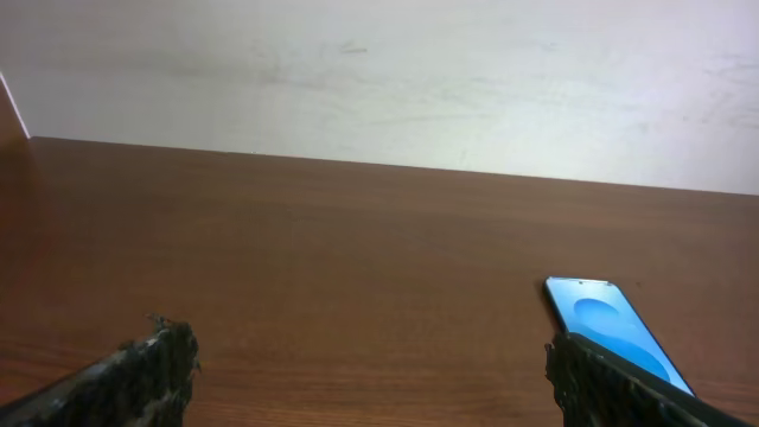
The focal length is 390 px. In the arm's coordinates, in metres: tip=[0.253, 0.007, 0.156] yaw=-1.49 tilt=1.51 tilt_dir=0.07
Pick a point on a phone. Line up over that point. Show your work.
Phone: at (597, 314)
Spot straight below the gripper: below the picture
Error right in the picture ≈ 0.210 m
Error up in the picture ≈ 0.193 m
Picture right, in the arm's axes = (cos(yaw), sin(yaw)) = (cos(-1.49), sin(-1.49)) = (0.081, -0.997)
Picture up, in the arm's axes = (-sin(yaw), cos(yaw)) = (0.997, 0.081)
Move = error right × picture right + error up × picture up = 0.210 × (0.081, -0.997) + 0.193 × (0.997, 0.081) = (0.209, -0.194) m
Goal = tip + move = (0.253, 0.007) + (0.209, -0.194) = (0.462, -0.187) m
Length of the move = √(0.209² + (-0.194)²) = 0.285 m
Lined up already (within 0.02 m)? 0.285 ≥ 0.02, so no
